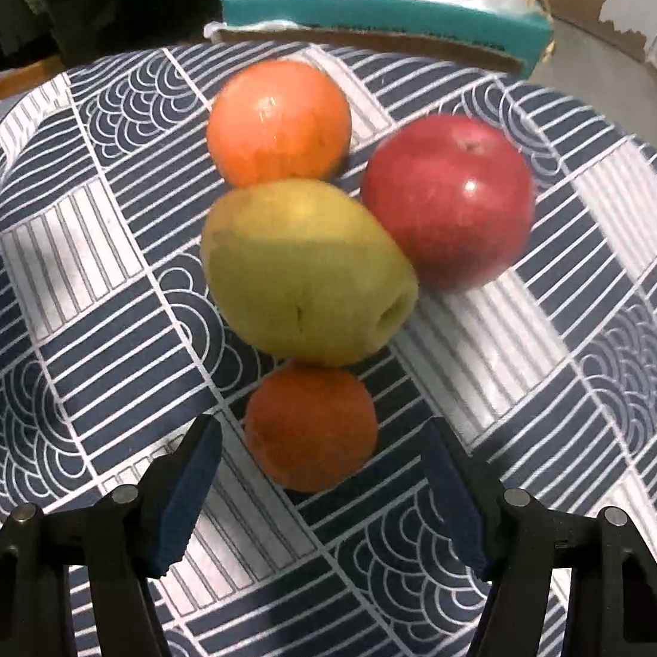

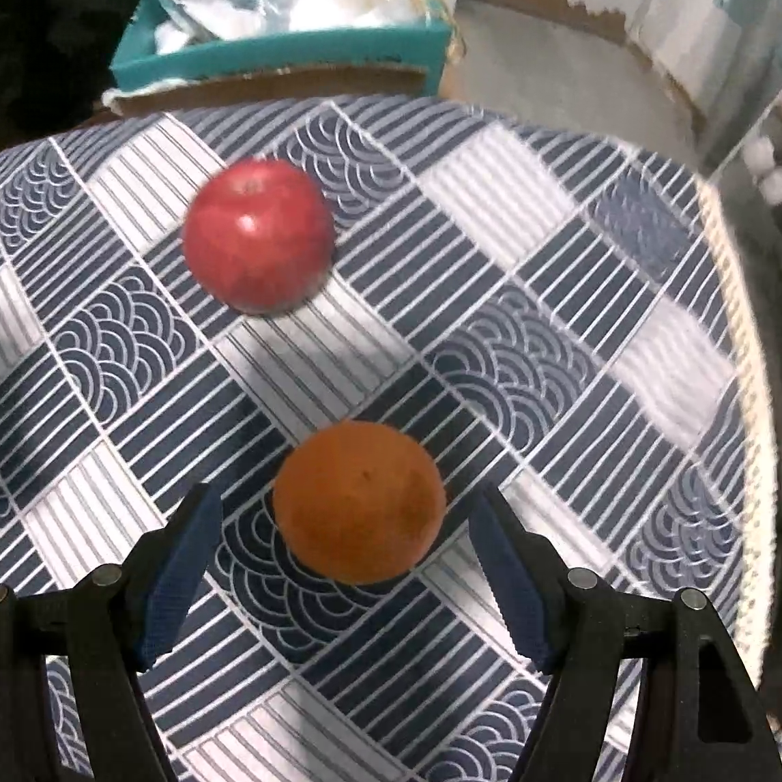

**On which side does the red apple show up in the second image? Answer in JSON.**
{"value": "left"}

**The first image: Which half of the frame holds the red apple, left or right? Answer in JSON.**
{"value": "right"}

